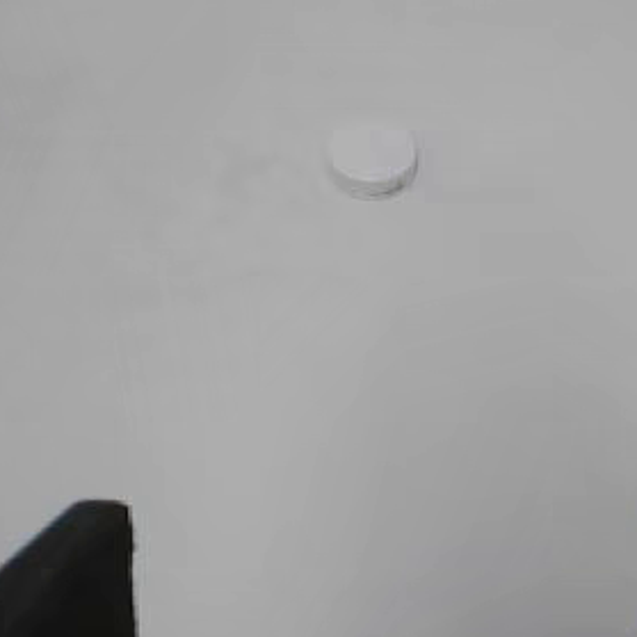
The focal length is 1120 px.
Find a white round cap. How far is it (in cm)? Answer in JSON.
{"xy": [373, 158], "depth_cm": 48.5}
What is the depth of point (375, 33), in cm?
53.9
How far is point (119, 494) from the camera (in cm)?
38.9
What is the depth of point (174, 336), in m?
0.429
